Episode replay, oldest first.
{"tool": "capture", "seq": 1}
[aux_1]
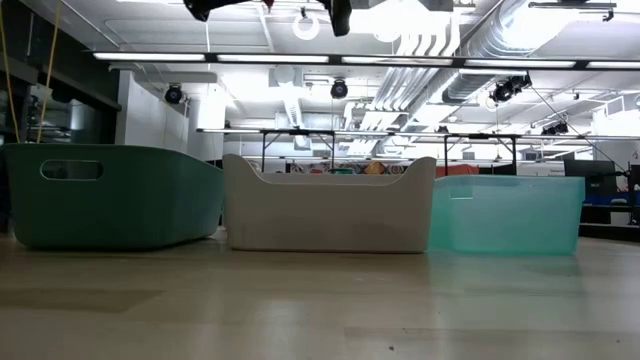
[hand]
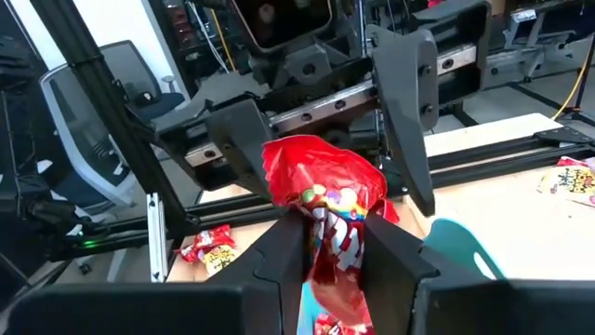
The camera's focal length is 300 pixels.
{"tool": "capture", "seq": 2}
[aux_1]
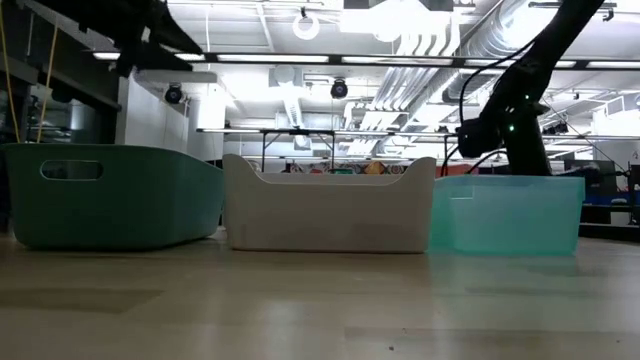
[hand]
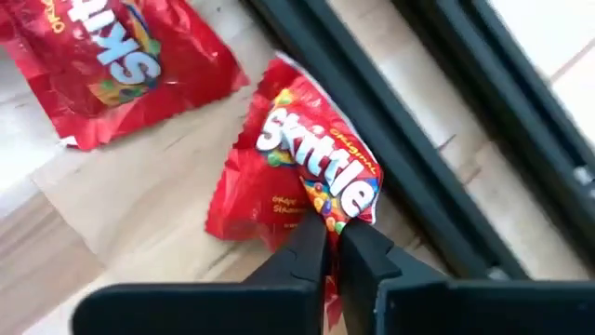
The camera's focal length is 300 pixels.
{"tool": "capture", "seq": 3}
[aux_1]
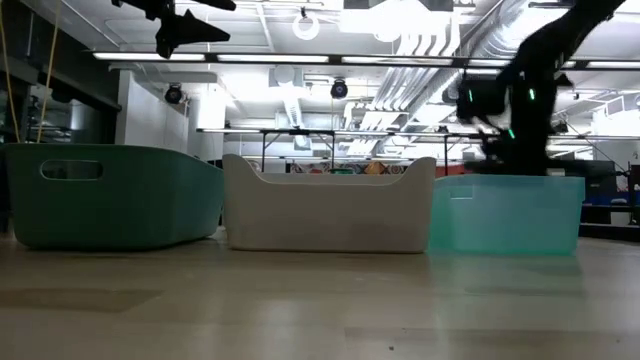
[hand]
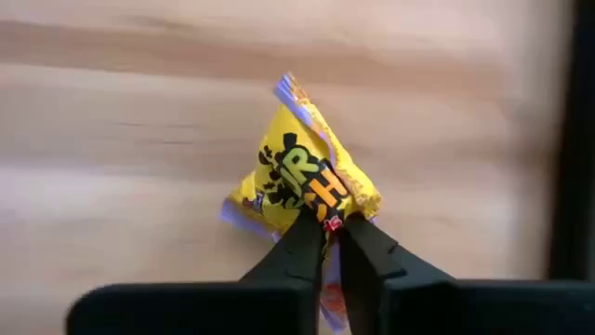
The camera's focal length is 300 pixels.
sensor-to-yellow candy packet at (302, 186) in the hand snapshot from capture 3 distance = 9.4 centimeters
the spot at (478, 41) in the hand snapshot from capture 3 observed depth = 13.1 centimeters
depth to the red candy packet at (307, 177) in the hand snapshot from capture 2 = 9.8 centimeters
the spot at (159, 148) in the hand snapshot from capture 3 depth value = 12.4 centimeters
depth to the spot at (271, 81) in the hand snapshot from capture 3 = 12.6 centimeters
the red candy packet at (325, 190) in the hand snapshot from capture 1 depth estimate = 9.8 centimeters
